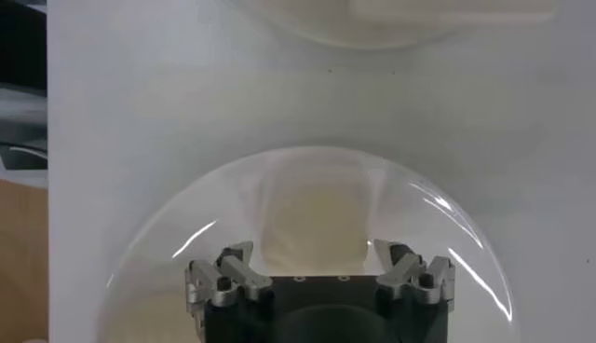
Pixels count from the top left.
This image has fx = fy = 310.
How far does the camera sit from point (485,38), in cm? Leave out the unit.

24

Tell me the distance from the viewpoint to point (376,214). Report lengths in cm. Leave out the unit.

23

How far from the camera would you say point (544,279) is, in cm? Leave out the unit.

25

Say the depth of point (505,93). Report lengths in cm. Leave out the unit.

24

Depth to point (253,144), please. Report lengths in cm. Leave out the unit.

24

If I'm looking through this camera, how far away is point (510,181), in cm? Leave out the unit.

25

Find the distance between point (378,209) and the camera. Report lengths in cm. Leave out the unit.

23

